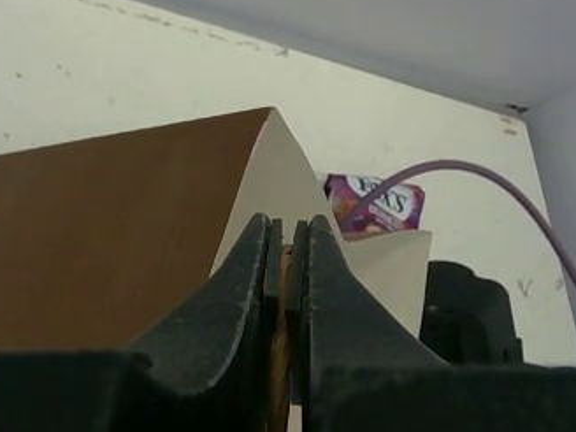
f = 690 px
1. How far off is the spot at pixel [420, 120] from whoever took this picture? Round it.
The z-distance from the camera to the spot at pixel [420, 120] is 34 inches.
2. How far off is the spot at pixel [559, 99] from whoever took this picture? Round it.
The z-distance from the camera to the spot at pixel [559, 99] is 40 inches.
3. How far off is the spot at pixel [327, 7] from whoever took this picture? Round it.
The z-distance from the camera to the spot at pixel [327, 7] is 29 inches.
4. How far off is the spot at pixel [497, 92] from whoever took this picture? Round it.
The z-distance from the camera to the spot at pixel [497, 92] is 38 inches.
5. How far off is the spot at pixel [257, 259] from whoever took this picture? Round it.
The z-distance from the camera to the spot at pixel [257, 259] is 5 inches.
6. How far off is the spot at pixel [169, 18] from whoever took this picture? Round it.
The z-distance from the camera to the spot at pixel [169, 18] is 27 inches.
